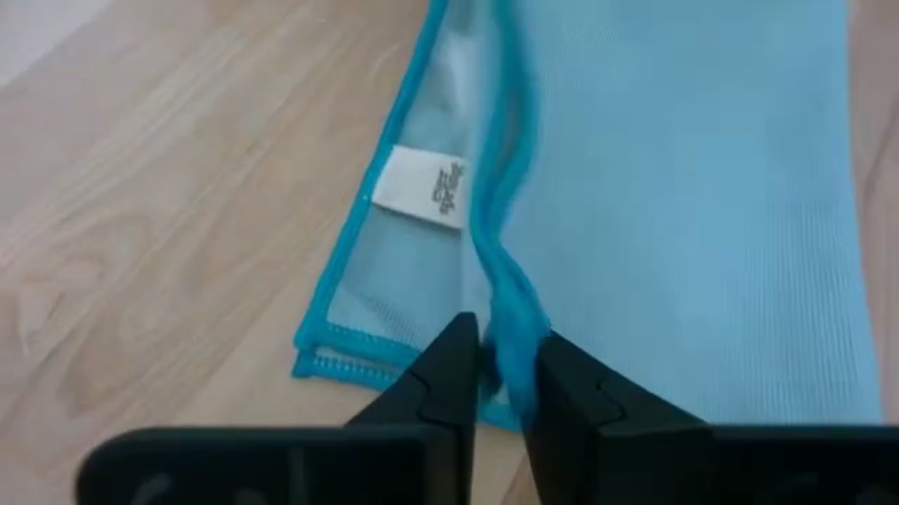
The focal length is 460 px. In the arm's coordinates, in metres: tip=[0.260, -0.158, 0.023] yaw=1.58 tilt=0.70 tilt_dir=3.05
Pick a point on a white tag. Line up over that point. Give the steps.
White tag: at (419, 188)
Going straight down, the gripper lands at: (477, 355)
Gap right in the picture: about -0.018 m
Gap up in the picture: about 0.058 m
Picture right, in the arm's axes = (cos(yaw), sin(yaw)) = (cos(1.58), sin(1.58)) = (-0.009, 1.000)
Picture up, in the arm's axes = (-sin(yaw), cos(yaw)) = (-1.000, -0.009)
Move = gap right * picture right + gap up * picture up = -0.018 * (-0.009, 1.000) + 0.058 * (-1.000, -0.009) = (-0.058, -0.019) m
New position = tip + move = (0.260, -0.158) + (-0.058, -0.019) = (0.202, -0.177) m
Distance to move = sqrt((-0.058)^2 + (-0.019)^2) = 0.061 m
Lined up to begin with (within 0.02 m)? 0.061 >= 0.02, so no
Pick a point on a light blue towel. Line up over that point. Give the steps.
Light blue towel: at (653, 138)
Going straight down, the gripper lands at: (477, 355)
Gap right in the picture: about 0.069 m
Gap up in the picture: about 0.080 m
Picture right, in the arm's axes = (cos(yaw), sin(yaw)) = (cos(1.58), sin(1.58)) = (-0.009, 1.000)
Picture up, in the arm's axes = (-sin(yaw), cos(yaw)) = (-1.000, -0.009)
Move = gap right * picture right + gap up * picture up = 0.069 * (-0.009, 1.000) + 0.080 * (-1.000, -0.009) = (-0.081, 0.068) m
New position = tip + move = (0.260, -0.158) + (-0.081, 0.068) = (0.179, -0.090) m
Distance to move = sqrt((-0.081)^2 + 0.068^2) = 0.106 m
Lined up to begin with (within 0.02 m)? 0.106 >= 0.02, so no
